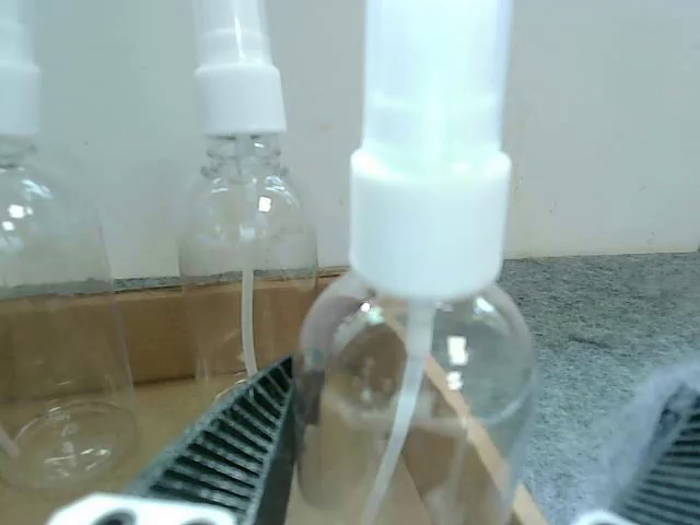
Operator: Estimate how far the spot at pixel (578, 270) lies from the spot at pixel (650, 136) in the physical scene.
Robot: It's about 9.9 centimetres.
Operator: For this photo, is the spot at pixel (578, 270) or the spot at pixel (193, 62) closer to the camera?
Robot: The spot at pixel (193, 62) is nearer.
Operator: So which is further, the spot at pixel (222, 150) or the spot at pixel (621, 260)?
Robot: The more distant is the spot at pixel (621, 260).
